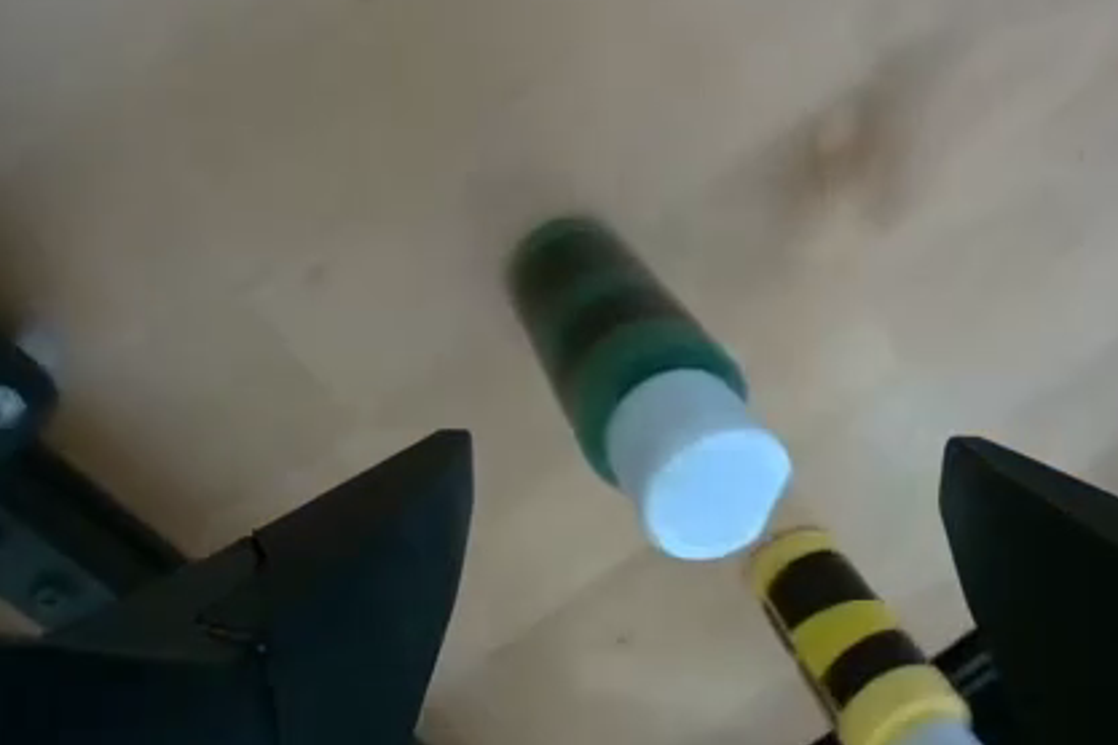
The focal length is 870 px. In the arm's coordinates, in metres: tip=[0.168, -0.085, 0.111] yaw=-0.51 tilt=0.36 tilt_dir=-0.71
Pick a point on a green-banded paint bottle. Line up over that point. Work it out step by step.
Green-banded paint bottle: pixel (650, 387)
Spot straight below the gripper: (496, 208)
Gap right in the picture ≈ 0.009 m
Gap up in the picture ≈ -0.012 m
Picture right, in the arm's axes = (cos(yaw), sin(yaw)) = (cos(-0.51), sin(-0.51)) = (0.873, -0.488)
Picture up, in the arm's axes = (-sin(yaw), cos(yaw)) = (0.488, 0.873)
Move = gap right · picture right + gap up · picture up = 0.009 · (0.873, -0.488) + (-0.012) · (0.488, 0.873) = (0.002, -0.015) m
Goal = tip + move = (0.168, -0.085) + (0.002, -0.015) = (0.170, -0.100) m
Length of the move = √(0.002² + (-0.015)²) = 0.015 m
Lined up already (within 0.02 m)? 0.015 < 0.02, so yes
